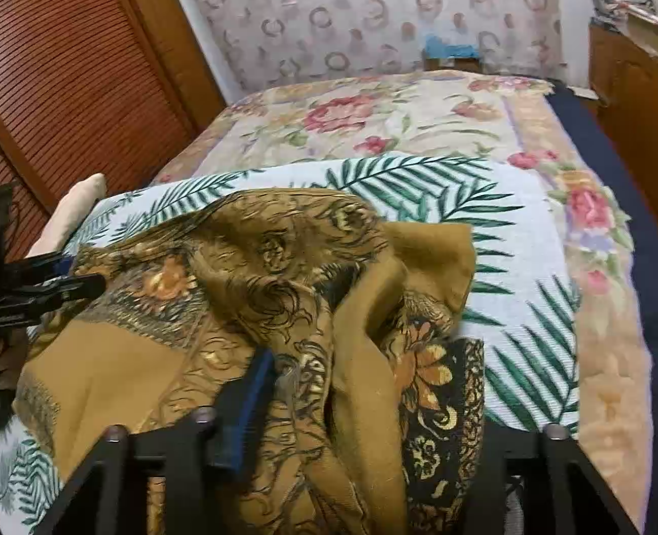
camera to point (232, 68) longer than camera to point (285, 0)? yep
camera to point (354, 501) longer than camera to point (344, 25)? nope
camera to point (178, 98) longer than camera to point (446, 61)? nope
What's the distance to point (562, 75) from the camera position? 1.13 m
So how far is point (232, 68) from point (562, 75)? 1.91 m
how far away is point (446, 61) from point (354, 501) 1.81 m
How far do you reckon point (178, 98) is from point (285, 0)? 0.93 m
